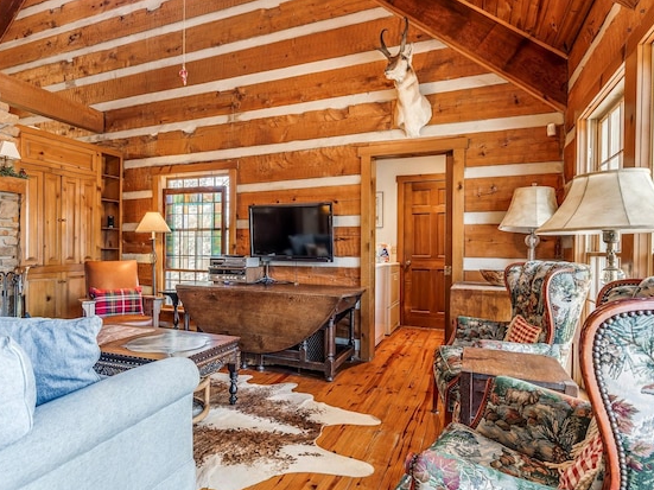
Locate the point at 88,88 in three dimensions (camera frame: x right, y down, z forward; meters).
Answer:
(-3.07, -2.01, 5.32)

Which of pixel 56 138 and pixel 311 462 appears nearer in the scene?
pixel 311 462

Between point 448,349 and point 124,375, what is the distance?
5.51 ft

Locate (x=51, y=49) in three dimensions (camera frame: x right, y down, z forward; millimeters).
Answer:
(-3658, -2599, 5480)

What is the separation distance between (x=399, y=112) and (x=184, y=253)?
115 inches

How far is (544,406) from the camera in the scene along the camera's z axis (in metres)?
1.36

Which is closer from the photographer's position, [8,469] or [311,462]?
[8,469]

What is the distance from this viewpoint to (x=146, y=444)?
4.53 ft

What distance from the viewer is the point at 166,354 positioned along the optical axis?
88.6 inches

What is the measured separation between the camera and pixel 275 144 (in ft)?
14.3

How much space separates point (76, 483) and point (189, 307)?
9.12 feet

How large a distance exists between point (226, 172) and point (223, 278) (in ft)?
4.12

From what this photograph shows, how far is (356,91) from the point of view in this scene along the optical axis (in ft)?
13.3

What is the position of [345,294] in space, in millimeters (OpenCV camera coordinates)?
(155, 417, 3518)

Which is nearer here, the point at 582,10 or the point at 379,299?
the point at 582,10

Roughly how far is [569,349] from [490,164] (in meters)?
1.91

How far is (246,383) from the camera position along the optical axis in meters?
3.36

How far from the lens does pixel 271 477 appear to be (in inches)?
79.0

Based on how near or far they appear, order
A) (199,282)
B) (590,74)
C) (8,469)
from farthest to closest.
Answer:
1. (199,282)
2. (590,74)
3. (8,469)

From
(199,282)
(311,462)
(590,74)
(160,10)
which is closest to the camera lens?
(311,462)

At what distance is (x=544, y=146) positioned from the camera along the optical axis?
3536 mm

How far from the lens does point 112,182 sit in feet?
17.1

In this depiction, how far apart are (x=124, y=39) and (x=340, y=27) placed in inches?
112
